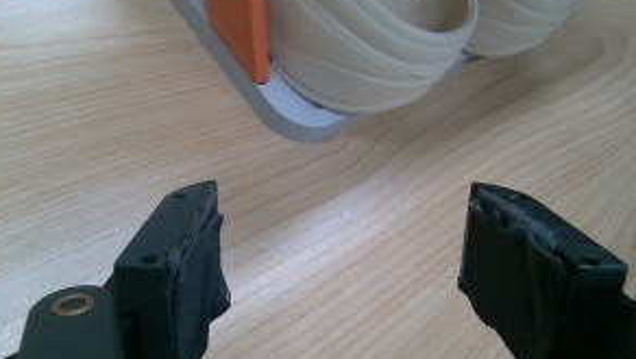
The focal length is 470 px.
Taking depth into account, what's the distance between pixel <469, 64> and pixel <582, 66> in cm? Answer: About 12.0 centimetres.
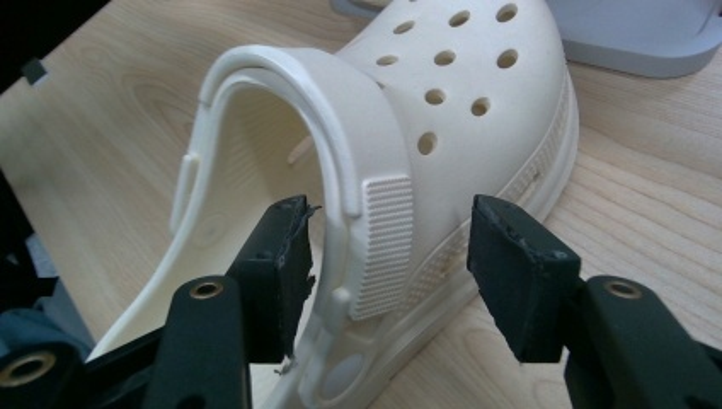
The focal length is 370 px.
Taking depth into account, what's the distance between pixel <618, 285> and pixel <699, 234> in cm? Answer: About 11.3 centimetres.
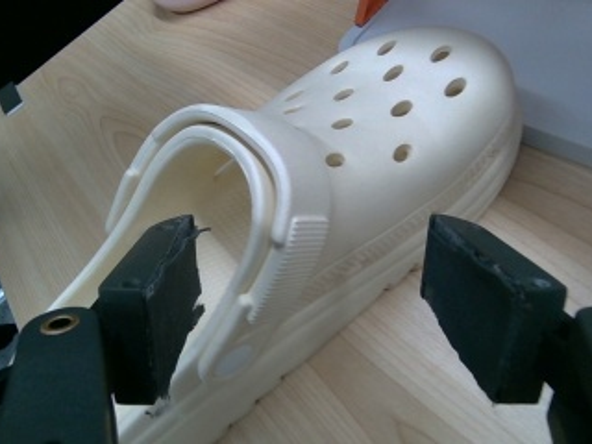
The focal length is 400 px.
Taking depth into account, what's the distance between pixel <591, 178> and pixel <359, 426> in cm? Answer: About 15.3 centimetres.
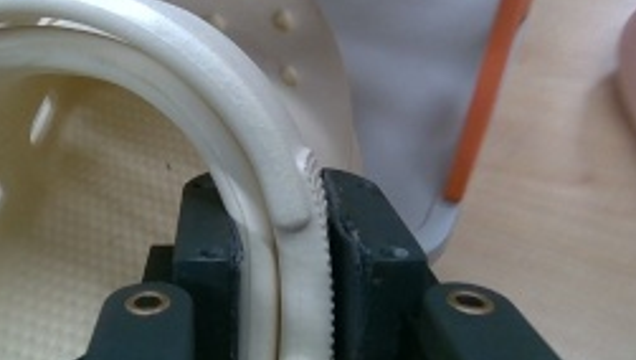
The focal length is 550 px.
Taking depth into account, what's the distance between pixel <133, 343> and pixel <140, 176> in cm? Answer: About 11.8 centimetres.
